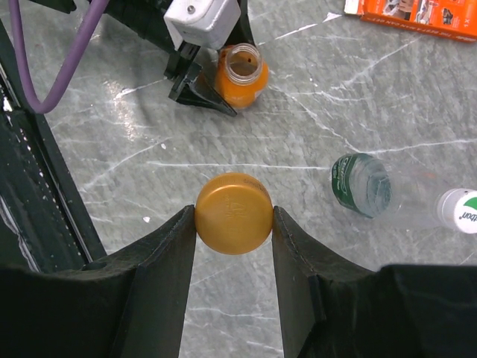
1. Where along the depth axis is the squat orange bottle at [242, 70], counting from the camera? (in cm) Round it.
About 34 centimetres.
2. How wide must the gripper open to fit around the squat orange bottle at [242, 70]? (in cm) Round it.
About 6 centimetres.
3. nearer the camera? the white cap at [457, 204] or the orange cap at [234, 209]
The orange cap.
